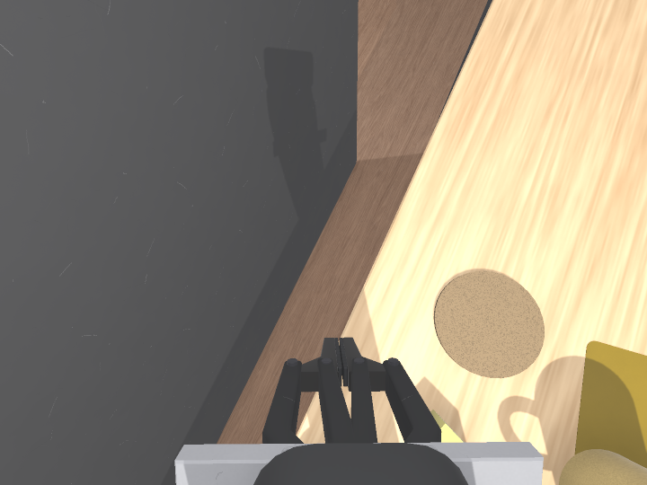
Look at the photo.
Measured in 3D, the distance from the point at (508, 101) to the coaster located at (489, 324) is 0.254 m.
Of the pair the point at (508, 101) and the coaster located at (489, 324), the one farther out is the point at (508, 101).
Between the point at (395, 101) and the point at (424, 161), the nearer to the camera turns out to be the point at (424, 161).
The nearer to the camera, of the point at (102, 381) and the point at (25, 155), is the point at (25, 155).
Depth comparison of the point at (135, 220) and the point at (55, 98): the farther is the point at (135, 220).
